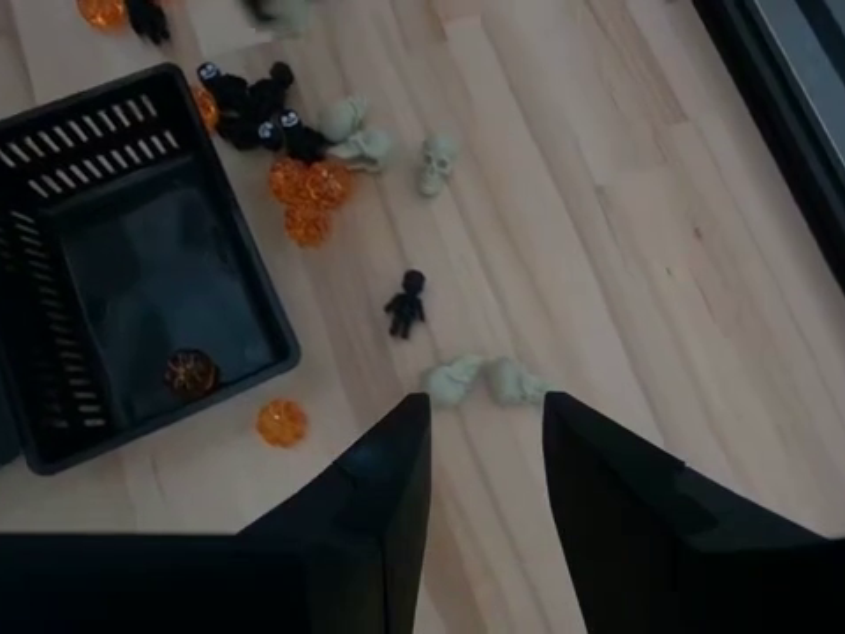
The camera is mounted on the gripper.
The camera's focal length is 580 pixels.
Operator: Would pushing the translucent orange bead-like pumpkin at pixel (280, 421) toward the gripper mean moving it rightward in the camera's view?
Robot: yes
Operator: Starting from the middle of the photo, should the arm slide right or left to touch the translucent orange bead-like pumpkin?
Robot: left
